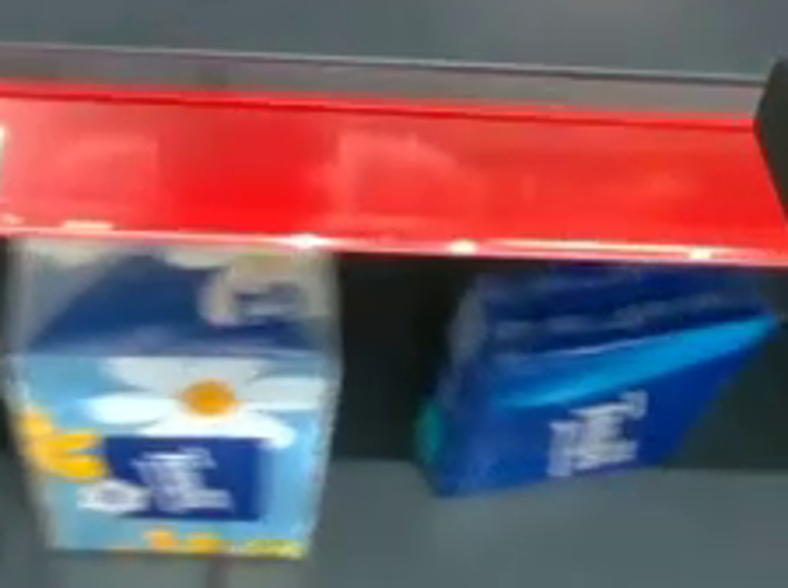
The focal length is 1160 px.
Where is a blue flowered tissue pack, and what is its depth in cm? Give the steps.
Location: (169, 341)
Endpoints: (3, 393), (332, 404)
Size in the image = sqrt((332 - 3)^2 + (404 - 393)^2) = 329 px
Real size: about 13.8 cm
Distance from the camera = focal length * real size / size in the image = 1160 * 13.8 / 329 = 48.7 cm
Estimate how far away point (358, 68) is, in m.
0.276
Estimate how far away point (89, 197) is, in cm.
27.0
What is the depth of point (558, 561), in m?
0.613
